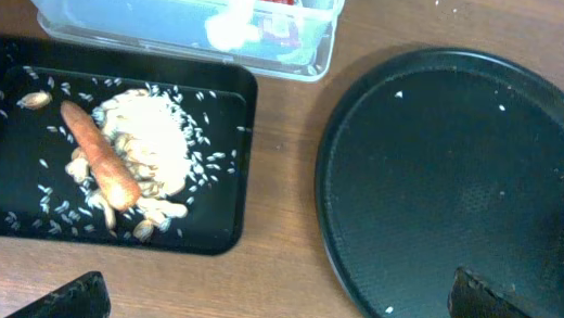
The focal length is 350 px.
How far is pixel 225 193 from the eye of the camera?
0.348 meters

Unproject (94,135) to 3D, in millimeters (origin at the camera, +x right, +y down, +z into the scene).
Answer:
(-172, -22, 323)

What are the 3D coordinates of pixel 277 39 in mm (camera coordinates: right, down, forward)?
(-5, -120, 355)

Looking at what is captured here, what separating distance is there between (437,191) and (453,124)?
8.8 centimetres

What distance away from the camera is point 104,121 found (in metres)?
0.350

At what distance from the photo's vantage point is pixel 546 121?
42.9 cm

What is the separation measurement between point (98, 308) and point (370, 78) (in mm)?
368

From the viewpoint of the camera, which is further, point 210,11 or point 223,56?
point 223,56

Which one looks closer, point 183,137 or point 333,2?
point 333,2

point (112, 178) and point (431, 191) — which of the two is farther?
point (431, 191)

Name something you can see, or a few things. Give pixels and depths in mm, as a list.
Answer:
- black tray (228, 229): 337 mm
- orange carrot (100, 166): 307 mm

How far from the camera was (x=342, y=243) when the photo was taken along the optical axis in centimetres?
34.8

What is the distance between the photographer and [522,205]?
38.8 cm

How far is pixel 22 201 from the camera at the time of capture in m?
0.319

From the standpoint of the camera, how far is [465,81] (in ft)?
1.415

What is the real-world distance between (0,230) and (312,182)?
0.291 m

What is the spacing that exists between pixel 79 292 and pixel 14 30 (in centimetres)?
41.7

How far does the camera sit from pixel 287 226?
349 millimetres
